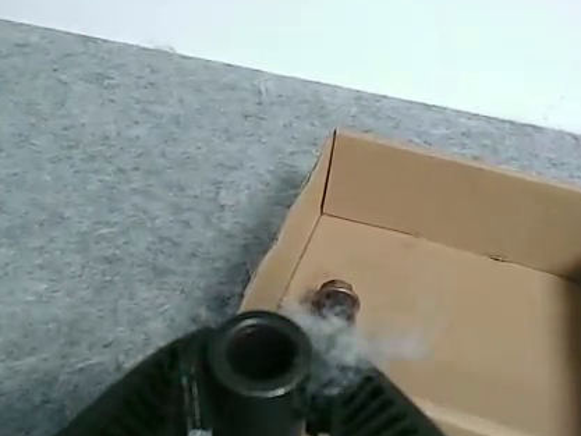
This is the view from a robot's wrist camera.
Q: Along the viewing direction, how far away is the dark sleeve at [254, 401]? Reply in plain English.
A: Somewhere near 10.4 centimeters.
Q: Give me the range from the camera to the spot at [231, 387]. Reply in plain English.
A: I'd say 10.4 centimeters.
Q: Tell me how far it is between the dark sleeve at [254, 401] and the spot at [491, 78]. Reply in plain English.
A: 39.3 centimeters or so.
Q: How far apart, point to point, are the spot at [231, 387] and the spot at [148, 127]? Reply in plain English.
A: 31.2 centimeters or so.
Q: depth check: the spot at [378, 75] beyond the spot at [148, 127]? Answer yes or no.
A: yes
